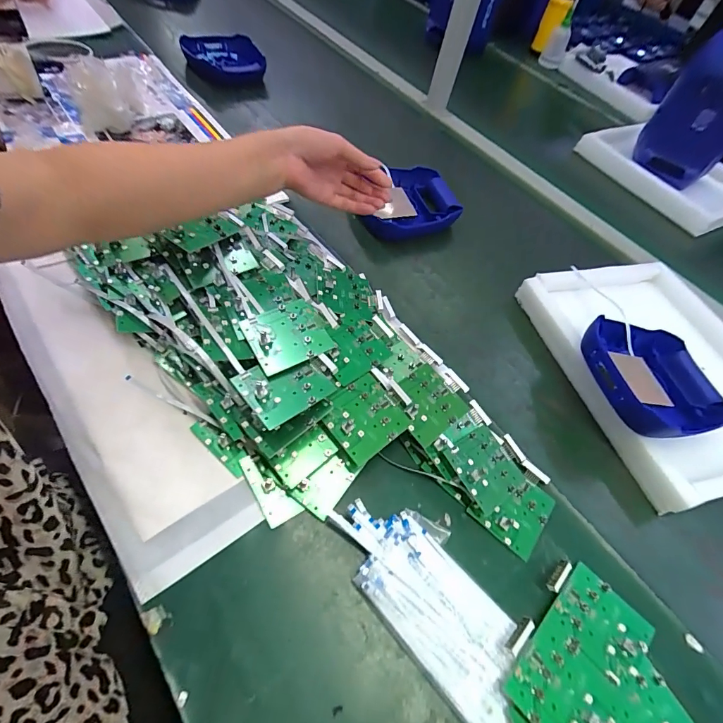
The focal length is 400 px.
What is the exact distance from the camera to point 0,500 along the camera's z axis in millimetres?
305

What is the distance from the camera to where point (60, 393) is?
1.388 ft

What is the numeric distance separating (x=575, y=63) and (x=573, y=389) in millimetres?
1303

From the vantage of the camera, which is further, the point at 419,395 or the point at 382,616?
the point at 419,395

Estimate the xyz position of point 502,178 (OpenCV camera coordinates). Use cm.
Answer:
(33.9, -43.9, 96.6)

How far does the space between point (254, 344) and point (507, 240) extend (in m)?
0.568

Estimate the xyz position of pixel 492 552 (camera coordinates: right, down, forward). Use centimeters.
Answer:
(13.4, 19.4, 41.0)

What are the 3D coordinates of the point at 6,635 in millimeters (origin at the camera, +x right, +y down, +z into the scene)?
(-272, 210, 309)

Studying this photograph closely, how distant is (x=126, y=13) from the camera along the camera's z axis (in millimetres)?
1227

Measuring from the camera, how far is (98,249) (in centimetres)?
48.9

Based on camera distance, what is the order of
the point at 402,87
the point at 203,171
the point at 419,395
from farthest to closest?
the point at 402,87, the point at 419,395, the point at 203,171

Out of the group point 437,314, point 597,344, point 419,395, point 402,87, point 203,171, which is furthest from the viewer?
point 402,87

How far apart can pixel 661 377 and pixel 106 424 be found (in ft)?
2.192

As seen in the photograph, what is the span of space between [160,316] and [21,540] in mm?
243

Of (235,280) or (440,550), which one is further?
(235,280)

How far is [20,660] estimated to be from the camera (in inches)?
12.38

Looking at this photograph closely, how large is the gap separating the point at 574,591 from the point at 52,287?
2.249ft

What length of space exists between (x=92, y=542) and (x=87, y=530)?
0.016m

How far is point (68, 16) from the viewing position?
3.500 feet

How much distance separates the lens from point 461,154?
3.617ft

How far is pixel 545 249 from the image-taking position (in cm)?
74.9

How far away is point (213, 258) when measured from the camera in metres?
0.486

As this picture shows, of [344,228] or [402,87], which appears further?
[402,87]
